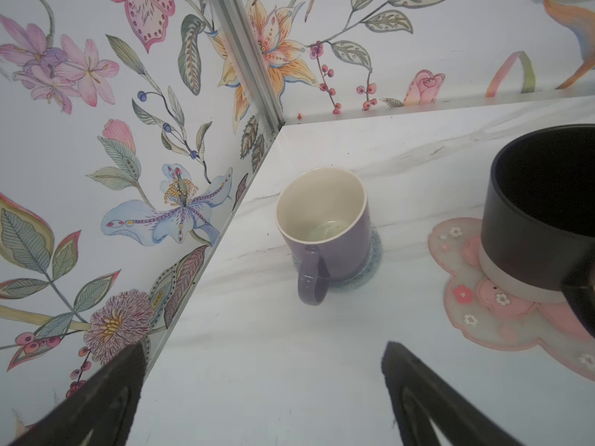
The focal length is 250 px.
Question: To touch the black mug at [551, 253], would the camera have to travel farther than the lavender mug at [321, 208] is from it?
Answer: no

Question: If the lavender mug at [321, 208] were pulled directly toward the black mug at [551, 253], would it move to the right or left in the image?
Answer: right

